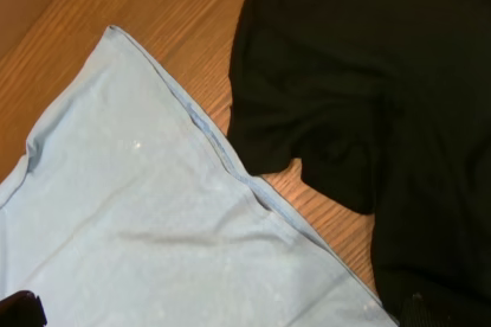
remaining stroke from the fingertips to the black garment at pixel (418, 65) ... 29 centimeters
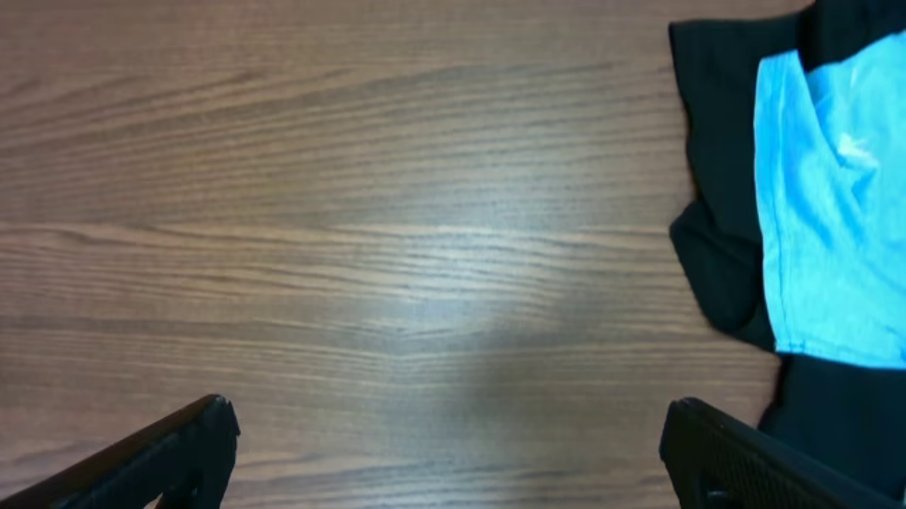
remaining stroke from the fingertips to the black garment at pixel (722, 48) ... 27 centimeters
